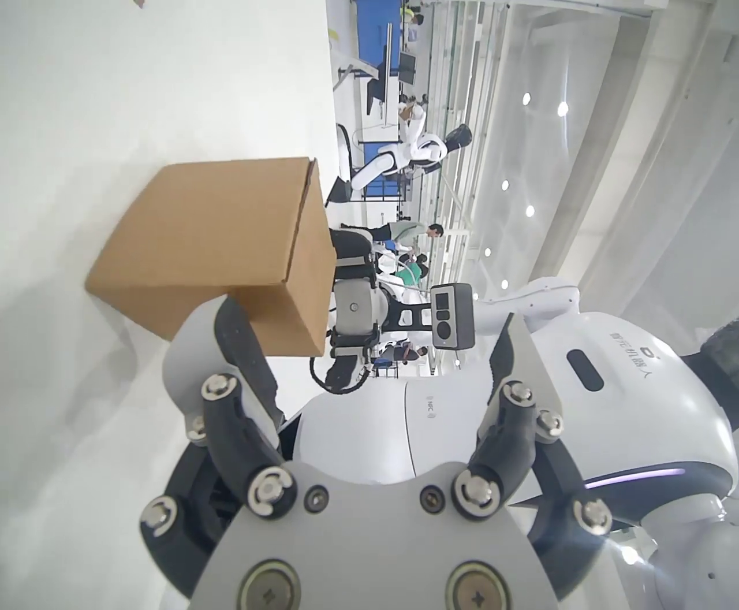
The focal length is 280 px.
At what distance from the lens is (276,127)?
0.942 ft

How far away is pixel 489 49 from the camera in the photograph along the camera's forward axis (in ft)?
16.08

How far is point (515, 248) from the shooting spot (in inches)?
251.52

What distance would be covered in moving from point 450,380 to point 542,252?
21.683 feet

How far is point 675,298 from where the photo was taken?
3596 millimetres

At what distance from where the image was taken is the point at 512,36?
4621mm

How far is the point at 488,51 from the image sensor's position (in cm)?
493.0

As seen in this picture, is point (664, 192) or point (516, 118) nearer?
point (664, 192)

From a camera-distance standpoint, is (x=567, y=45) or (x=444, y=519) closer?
(x=444, y=519)

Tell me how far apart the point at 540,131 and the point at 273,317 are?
6.77 meters

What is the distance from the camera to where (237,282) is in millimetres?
100

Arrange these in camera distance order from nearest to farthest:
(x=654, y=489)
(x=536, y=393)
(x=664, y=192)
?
(x=536, y=393) < (x=654, y=489) < (x=664, y=192)

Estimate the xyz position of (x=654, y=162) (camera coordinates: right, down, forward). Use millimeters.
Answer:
(3928, -2024, 3551)

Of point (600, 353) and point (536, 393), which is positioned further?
point (600, 353)

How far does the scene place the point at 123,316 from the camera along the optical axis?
116 millimetres

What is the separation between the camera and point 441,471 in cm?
6.6

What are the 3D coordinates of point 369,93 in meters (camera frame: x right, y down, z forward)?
(-0.058, -1.682, 2.129)

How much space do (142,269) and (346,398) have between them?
417 mm

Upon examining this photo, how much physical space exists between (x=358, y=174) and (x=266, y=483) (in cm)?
300.7

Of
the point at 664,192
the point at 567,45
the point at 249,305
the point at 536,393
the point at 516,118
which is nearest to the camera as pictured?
the point at 536,393

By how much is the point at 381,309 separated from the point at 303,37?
403 millimetres

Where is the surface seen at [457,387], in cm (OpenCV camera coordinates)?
(13.2, 13.5, 45.0)

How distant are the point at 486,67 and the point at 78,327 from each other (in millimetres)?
7145
